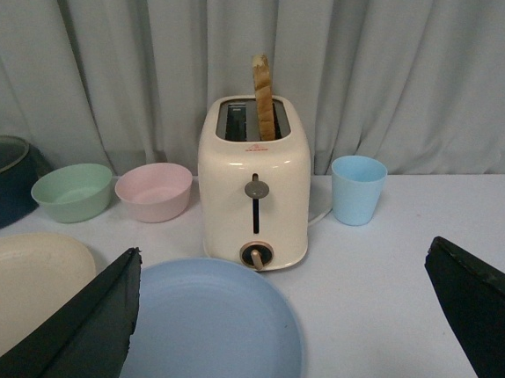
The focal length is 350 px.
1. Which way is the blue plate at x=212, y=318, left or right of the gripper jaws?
left
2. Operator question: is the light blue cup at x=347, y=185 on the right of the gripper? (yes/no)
yes
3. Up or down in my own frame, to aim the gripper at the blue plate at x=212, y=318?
down
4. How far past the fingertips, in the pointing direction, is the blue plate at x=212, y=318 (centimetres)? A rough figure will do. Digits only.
17
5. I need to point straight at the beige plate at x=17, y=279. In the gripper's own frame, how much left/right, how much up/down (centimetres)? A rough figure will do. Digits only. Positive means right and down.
-29, 26
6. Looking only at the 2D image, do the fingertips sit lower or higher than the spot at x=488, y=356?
higher
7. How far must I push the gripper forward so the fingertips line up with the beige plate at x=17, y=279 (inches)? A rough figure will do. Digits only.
9
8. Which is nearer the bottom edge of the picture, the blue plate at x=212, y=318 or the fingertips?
the blue plate at x=212, y=318
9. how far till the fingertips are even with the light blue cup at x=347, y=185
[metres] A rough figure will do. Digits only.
0.33
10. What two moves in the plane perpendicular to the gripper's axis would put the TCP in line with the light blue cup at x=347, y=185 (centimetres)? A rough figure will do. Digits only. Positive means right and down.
14, 18
